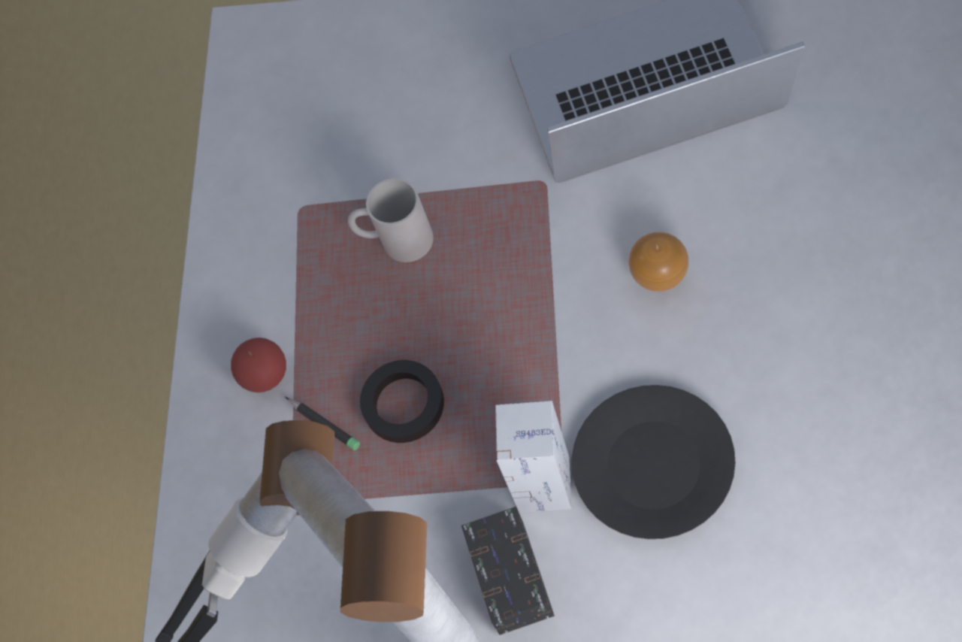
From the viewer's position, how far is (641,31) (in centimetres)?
229.0

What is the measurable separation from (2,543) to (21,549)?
43mm

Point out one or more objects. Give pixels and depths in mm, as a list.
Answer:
- marker [322,420]: 2101 mm

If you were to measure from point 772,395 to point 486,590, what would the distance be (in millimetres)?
465

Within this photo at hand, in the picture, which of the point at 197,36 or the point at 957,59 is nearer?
the point at 957,59

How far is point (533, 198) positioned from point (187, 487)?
0.640 meters

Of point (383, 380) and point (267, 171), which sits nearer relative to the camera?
point (383, 380)

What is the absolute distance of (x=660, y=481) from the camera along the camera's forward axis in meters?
2.000

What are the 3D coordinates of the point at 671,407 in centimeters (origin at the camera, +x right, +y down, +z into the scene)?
(25.4, 11.5, 203.2)

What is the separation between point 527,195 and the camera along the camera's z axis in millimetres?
2215

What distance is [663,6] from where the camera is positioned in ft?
7.557

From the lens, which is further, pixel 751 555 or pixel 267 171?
pixel 267 171

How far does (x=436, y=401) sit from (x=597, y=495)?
256 millimetres

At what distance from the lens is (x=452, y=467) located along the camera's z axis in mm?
2057

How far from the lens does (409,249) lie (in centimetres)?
216.7

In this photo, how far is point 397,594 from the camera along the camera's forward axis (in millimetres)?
1256

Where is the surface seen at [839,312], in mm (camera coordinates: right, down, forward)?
(485, -12, 2065)

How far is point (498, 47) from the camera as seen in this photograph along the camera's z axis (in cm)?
233.3
